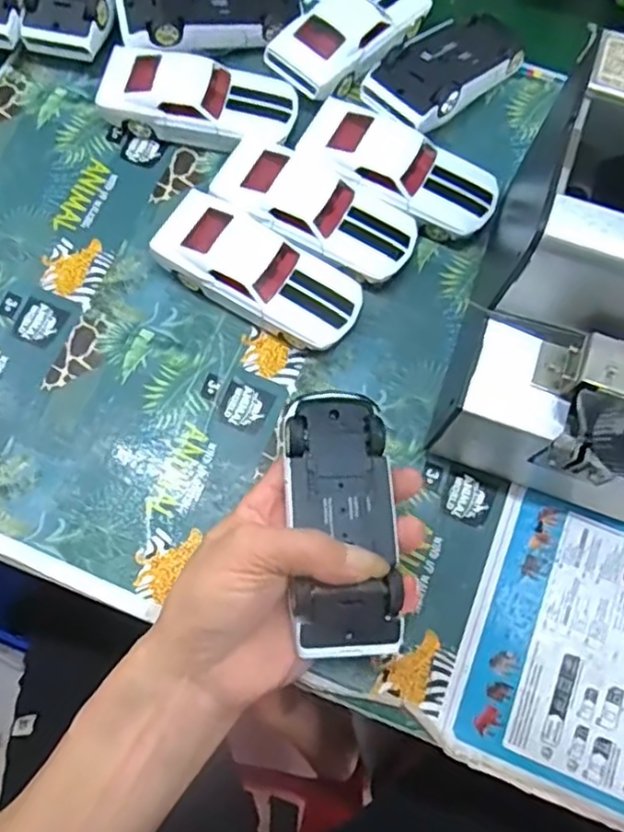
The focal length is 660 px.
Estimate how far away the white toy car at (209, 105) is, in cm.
43.8
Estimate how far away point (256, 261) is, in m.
0.39
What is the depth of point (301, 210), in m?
0.40
